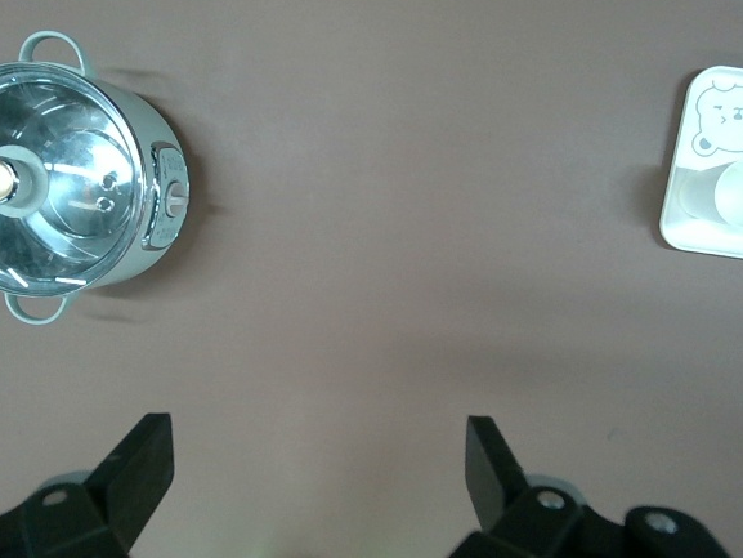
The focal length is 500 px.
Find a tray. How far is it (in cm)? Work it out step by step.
Pixel: (686, 217)
Edges: (708, 68), (708, 254)
Span in pixels = 254 - 68 = 186 px
True span ≈ 22.3 cm
Distance from the camera = focal length × true span / span in pixels = 500 × 22.3 / 186 = 59.9 cm
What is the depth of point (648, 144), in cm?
60.9
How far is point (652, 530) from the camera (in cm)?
9.6
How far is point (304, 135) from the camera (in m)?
0.63
